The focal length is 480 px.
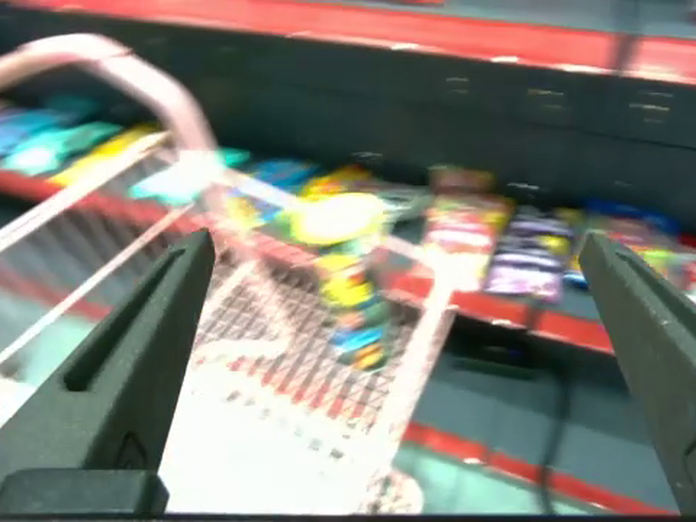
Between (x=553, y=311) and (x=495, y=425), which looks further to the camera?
(x=495, y=425)

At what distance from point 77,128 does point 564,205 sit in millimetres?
1158

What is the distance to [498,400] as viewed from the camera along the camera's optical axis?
3.507ft

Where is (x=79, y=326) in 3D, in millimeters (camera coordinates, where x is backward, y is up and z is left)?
(-1360, -187, 751)

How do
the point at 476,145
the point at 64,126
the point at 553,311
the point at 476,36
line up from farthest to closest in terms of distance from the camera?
the point at 64,126 → the point at 476,145 → the point at 553,311 → the point at 476,36

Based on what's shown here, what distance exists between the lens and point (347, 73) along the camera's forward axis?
94.3cm

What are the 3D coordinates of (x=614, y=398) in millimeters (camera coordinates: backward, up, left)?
(-1060, -318, -619)

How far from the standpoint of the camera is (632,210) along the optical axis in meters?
0.86

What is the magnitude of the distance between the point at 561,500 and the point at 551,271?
541 mm

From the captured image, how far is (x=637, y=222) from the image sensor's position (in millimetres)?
838

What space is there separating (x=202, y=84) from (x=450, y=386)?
2.968 feet

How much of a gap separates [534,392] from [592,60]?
2.641 feet

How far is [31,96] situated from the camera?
135.9 centimetres

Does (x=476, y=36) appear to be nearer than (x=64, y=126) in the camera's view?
Yes

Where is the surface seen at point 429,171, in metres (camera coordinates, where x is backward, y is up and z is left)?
(-1.014, 0.190, -0.181)

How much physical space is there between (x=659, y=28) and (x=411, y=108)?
0.50 meters

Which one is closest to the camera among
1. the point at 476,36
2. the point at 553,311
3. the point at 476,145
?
the point at 476,36

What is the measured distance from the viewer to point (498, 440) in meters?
1.01

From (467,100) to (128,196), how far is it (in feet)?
2.34

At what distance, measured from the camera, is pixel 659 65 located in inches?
18.55

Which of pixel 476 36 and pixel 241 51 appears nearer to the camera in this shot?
pixel 476 36

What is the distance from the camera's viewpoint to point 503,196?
959mm

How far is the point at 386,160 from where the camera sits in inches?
40.93
